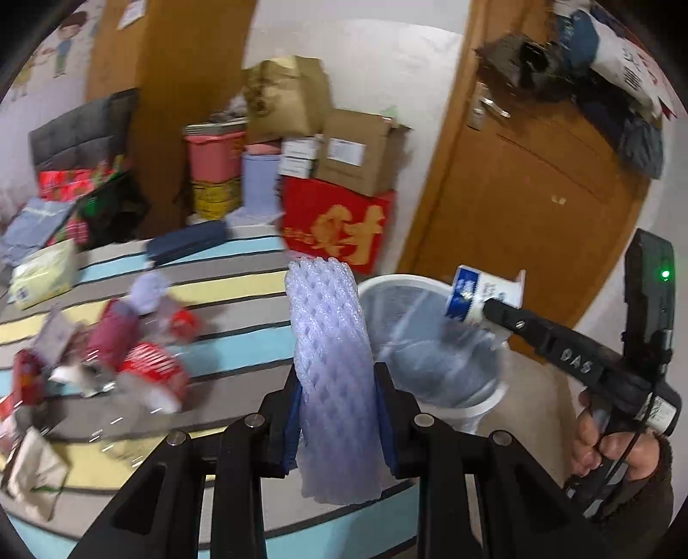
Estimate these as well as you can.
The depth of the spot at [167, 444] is 6 cm.
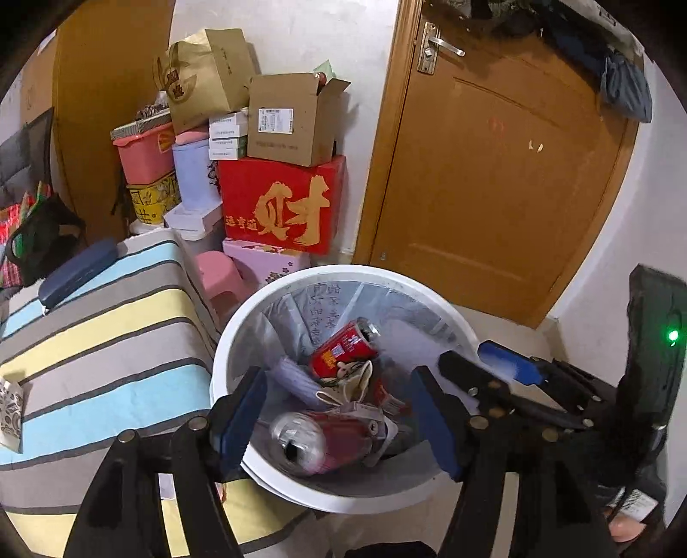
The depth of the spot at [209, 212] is 78 cm.
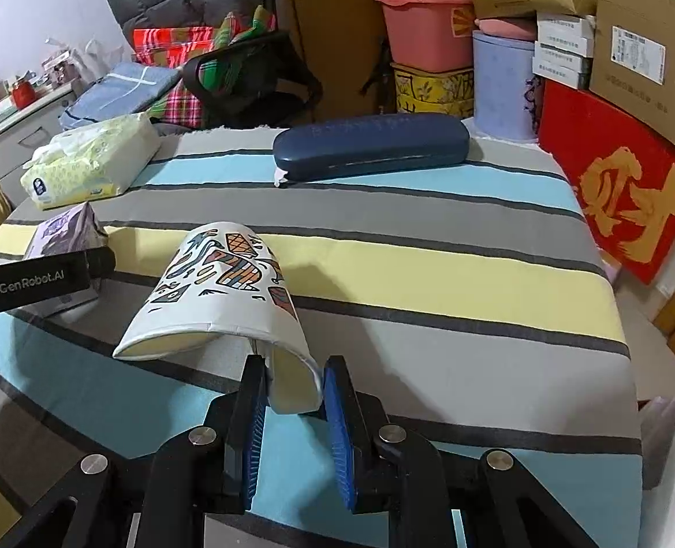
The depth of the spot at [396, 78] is 86 cm.
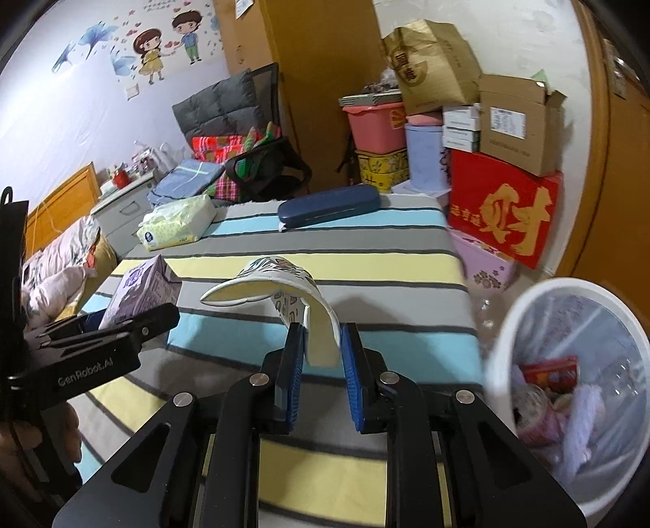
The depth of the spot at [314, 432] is 14 cm.
